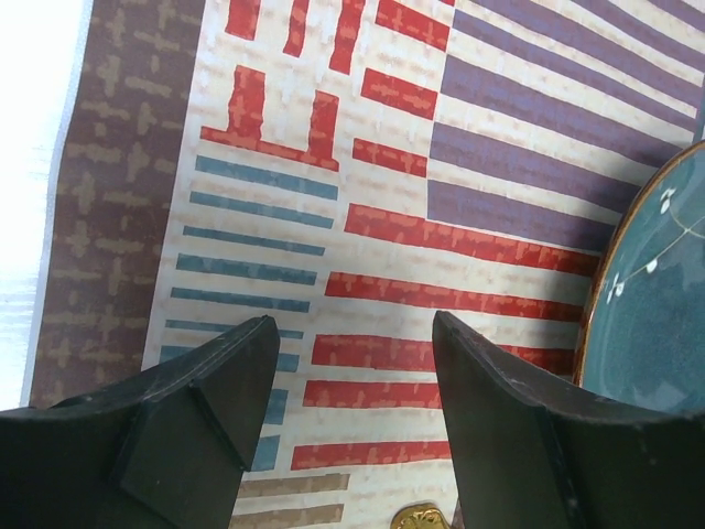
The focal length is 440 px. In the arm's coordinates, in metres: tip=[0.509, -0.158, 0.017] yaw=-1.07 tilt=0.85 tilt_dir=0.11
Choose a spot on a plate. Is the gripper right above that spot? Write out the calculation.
Plate: at (661, 299)
Spot straight below the gripper: (326, 309)
Offset right in the image ≈ 0.190 m
Offset up in the image ≈ -0.008 m (measured in the arm's xy plane; from this camera angle, the point appears above the landing spot)
Image right, in the arm's axes = (cos(yaw), sin(yaw)) = (cos(-1.07), sin(-1.07)) = (0.480, -0.877)
Image up, in the arm's axes = (-sin(yaw), cos(yaw)) = (0.877, 0.480)
Move = offset right × image right + offset up × image up = 0.190 × (0.480, -0.877) + (-0.008) × (0.877, 0.480) = (0.084, -0.170) m
Goal = tip + move = (0.509, -0.158) + (0.084, -0.170) = (0.593, -0.328) m
Length of the move = √(0.084² + (-0.170)²) = 0.190 m
Lined up (within 0.02 m)? 0.190 ≥ 0.02, so no
